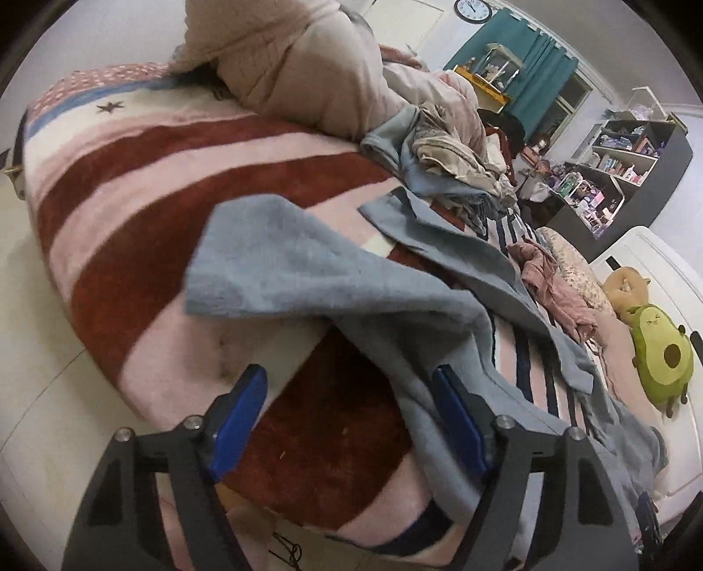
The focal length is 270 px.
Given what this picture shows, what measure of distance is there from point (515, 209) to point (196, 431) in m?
2.184

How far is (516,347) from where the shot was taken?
25.4 cm

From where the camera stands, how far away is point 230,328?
0.406 ft

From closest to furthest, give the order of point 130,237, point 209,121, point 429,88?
point 130,237 → point 209,121 → point 429,88

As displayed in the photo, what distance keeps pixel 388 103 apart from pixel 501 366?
417mm

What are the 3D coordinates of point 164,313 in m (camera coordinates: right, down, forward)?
(-0.092, 0.009, 0.111)

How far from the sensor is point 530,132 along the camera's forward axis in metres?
1.863

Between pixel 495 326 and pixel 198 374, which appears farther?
pixel 495 326

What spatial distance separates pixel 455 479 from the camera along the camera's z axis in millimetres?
104

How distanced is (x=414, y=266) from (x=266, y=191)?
0.146 m

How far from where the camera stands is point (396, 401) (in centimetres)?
14.0

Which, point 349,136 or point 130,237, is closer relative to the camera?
point 130,237

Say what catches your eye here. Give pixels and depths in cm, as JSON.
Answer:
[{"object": "striped bed blanket", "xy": [175, 184], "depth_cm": 15.7}]

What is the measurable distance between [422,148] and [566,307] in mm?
436

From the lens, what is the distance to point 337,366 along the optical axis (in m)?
0.139

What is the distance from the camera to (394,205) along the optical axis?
0.287 m

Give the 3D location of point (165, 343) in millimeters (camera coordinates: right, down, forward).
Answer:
(-87, 22, 104)

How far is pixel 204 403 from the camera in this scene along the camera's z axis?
0.327 ft
